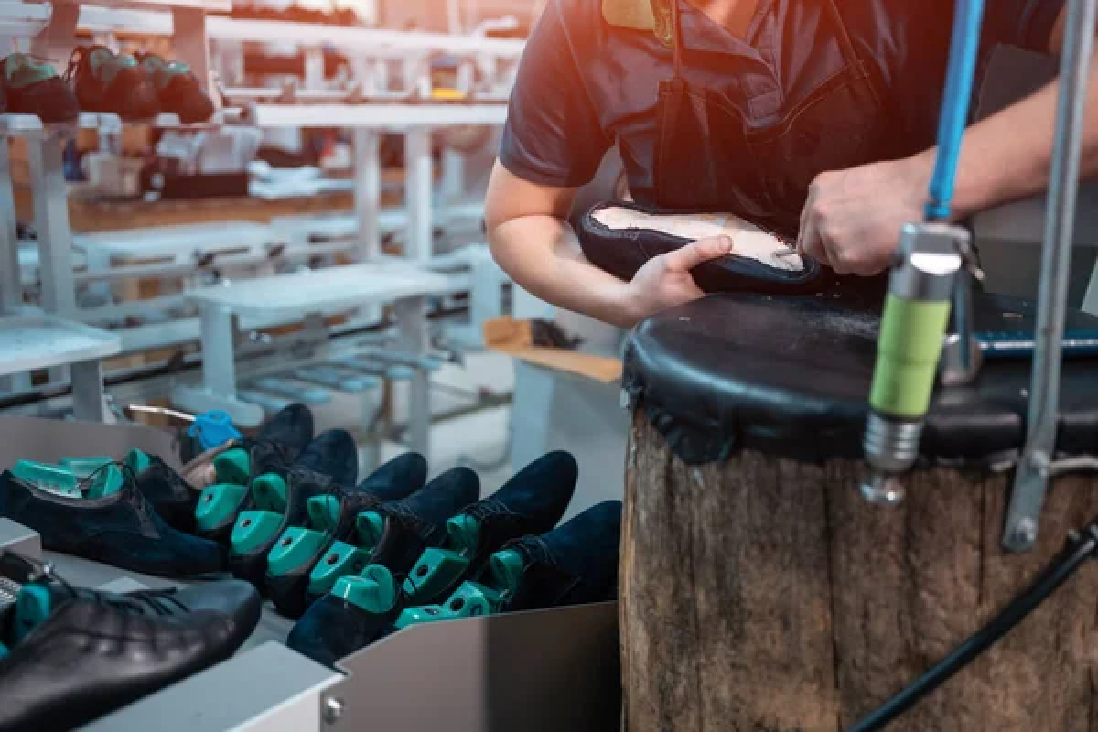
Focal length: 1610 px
The longest visible dimension of the black leather shoe upper at pixel 705,275 is 0.26 m.
The scene depth at the black leather shoe upper at pixel 705,275 is 1.60 m.
Lengthwise, the green rubber grip at pixel 908,355 comes in at around 0.08 m.
The width across the machine part at pixel 910,352 works out to 0.04 m.
